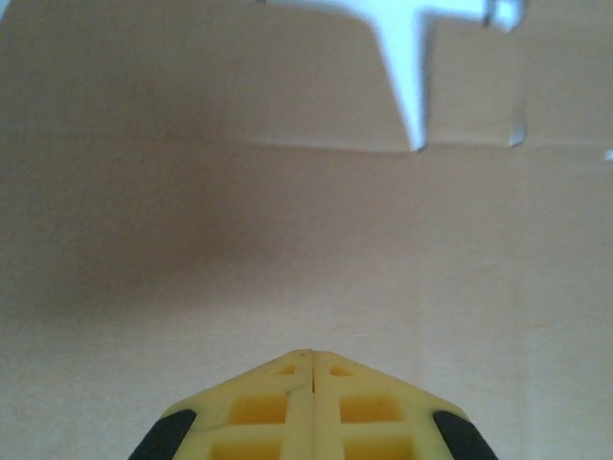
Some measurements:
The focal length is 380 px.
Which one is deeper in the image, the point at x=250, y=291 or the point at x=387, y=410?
In this photo, of the point at x=387, y=410 and the point at x=250, y=291, the more distant one is the point at x=250, y=291.

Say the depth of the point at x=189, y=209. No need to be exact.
The distance between the lens and the point at x=189, y=209 is 5in.

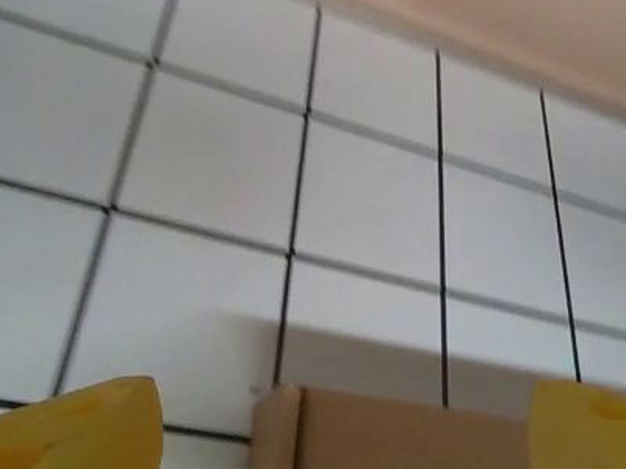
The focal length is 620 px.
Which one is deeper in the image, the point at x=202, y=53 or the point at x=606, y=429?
In this photo, of the point at x=606, y=429 and the point at x=202, y=53, the more distant one is the point at x=202, y=53.

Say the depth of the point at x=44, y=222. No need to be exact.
The distance between the lens and the point at x=44, y=222 is 12in.

